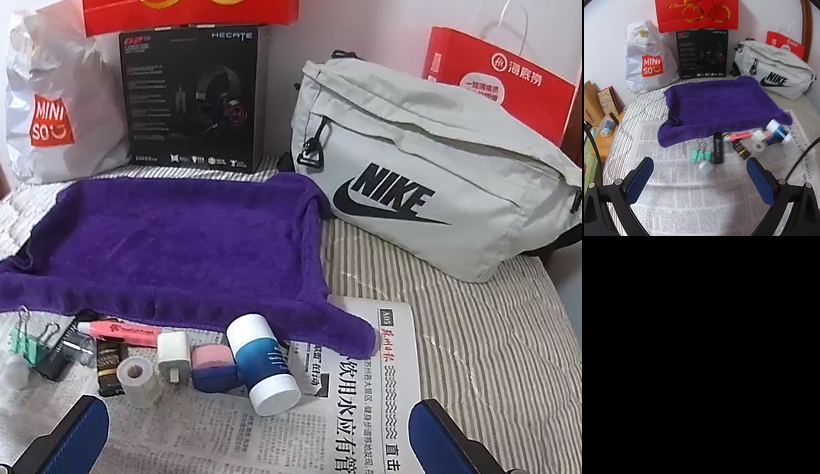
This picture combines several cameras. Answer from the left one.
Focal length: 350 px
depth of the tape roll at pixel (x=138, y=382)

218 millimetres

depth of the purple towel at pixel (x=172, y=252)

375 millimetres

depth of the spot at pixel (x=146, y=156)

549 millimetres

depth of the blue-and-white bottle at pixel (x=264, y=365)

241 millimetres

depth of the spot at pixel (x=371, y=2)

461 millimetres

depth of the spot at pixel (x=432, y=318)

340 millimetres

